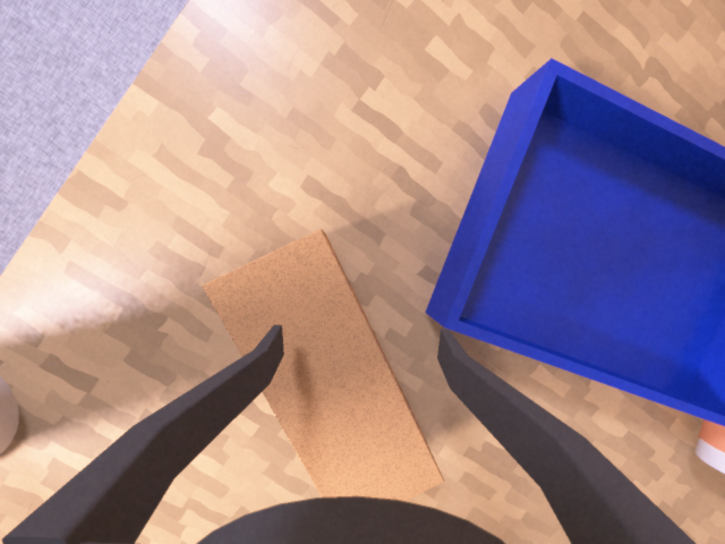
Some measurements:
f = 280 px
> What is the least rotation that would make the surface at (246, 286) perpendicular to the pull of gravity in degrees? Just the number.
0
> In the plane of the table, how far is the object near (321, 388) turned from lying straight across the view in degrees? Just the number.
65
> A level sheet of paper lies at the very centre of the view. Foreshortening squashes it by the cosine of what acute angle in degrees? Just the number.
8
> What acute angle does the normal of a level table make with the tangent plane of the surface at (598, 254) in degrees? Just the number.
90
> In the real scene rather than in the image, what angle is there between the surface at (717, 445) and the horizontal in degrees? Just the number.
88
